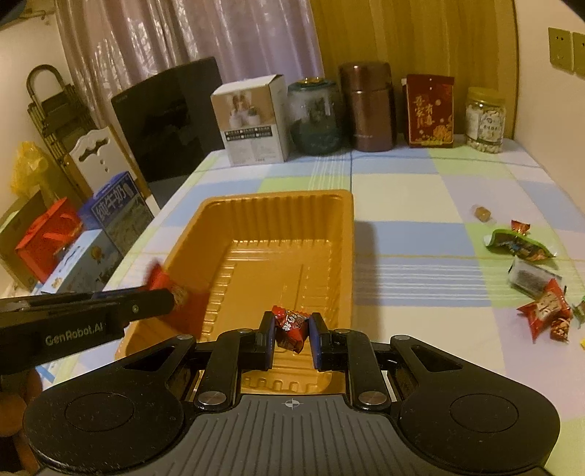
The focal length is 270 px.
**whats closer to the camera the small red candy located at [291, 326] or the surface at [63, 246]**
The small red candy located at [291, 326].

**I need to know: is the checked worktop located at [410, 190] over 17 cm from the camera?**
Yes.

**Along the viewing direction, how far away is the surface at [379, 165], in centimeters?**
50.1 cm.

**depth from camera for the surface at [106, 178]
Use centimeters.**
114.2 cm.

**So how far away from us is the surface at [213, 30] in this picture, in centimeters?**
109.9 cm.

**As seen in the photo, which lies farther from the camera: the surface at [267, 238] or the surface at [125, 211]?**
The surface at [125, 211].

